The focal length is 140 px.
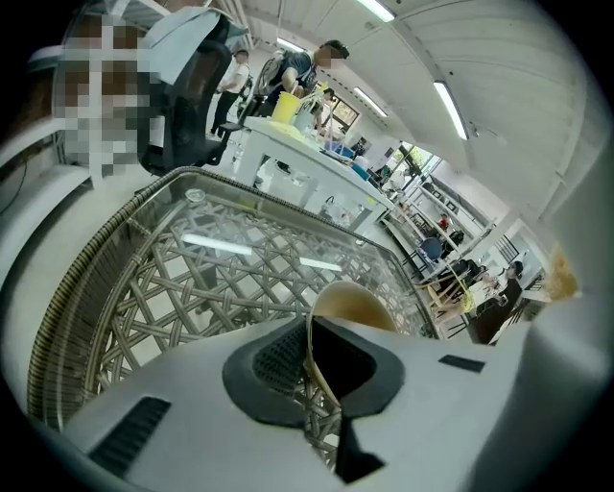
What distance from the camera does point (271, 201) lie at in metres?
0.277

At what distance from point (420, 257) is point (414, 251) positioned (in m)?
0.165

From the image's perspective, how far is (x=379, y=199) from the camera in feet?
1.688

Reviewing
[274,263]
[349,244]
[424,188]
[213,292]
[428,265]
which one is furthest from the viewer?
[424,188]

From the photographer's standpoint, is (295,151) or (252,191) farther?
(295,151)

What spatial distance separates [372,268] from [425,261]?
2.710 metres

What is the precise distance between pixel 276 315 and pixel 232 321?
1.90 inches

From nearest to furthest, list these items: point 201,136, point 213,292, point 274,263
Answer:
point 213,292
point 274,263
point 201,136

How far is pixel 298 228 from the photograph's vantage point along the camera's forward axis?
0.281 metres

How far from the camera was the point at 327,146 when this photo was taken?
53.5cm

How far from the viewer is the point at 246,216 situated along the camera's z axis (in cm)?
22.6

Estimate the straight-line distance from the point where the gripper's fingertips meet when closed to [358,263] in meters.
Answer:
0.229

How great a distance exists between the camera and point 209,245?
161mm

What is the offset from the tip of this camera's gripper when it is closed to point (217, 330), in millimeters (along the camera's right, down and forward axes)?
(-92, 27, 2)

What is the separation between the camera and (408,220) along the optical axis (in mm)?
3055

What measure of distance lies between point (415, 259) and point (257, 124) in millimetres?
3303

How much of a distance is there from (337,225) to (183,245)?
310 millimetres

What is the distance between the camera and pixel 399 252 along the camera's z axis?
2911mm

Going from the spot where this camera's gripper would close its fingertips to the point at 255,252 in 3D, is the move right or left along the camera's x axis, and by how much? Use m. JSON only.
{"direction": "left", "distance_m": 0.079}

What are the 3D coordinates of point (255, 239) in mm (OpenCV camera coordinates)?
(-77, -8, 208)

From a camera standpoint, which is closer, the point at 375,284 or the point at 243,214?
the point at 243,214

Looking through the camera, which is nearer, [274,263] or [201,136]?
[274,263]

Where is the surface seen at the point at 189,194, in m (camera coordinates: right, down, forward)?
(-0.185, -0.079, 0.184)

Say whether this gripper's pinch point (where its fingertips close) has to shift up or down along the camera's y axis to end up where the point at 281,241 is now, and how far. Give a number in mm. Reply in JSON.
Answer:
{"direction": "up", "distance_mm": 59}

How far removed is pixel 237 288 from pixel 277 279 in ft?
0.174

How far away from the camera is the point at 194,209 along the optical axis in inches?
6.96

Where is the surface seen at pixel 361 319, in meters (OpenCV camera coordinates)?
(0.058, 0.080, 0.139)
